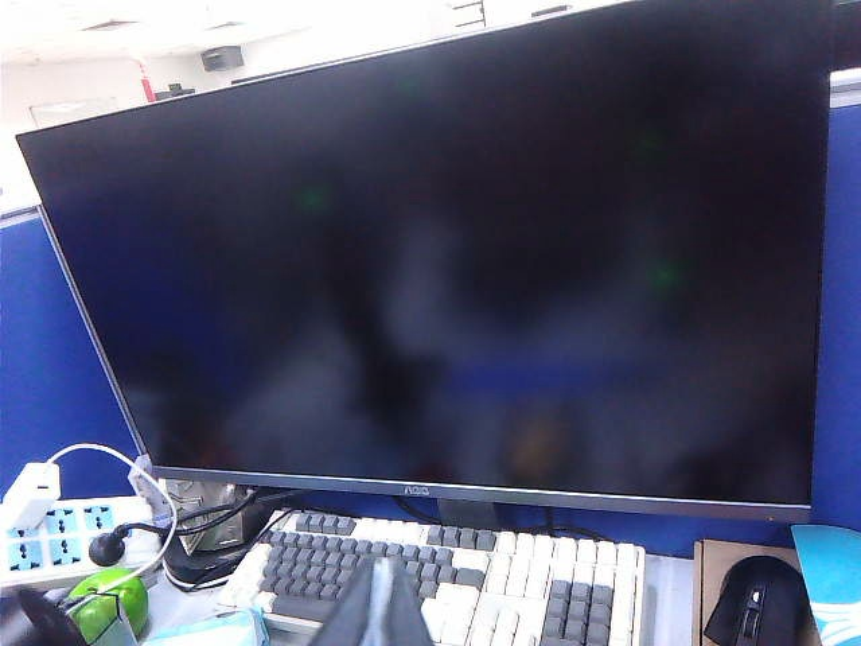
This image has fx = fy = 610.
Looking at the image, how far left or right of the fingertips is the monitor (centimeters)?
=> right by 0.6
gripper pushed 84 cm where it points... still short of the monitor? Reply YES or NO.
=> NO
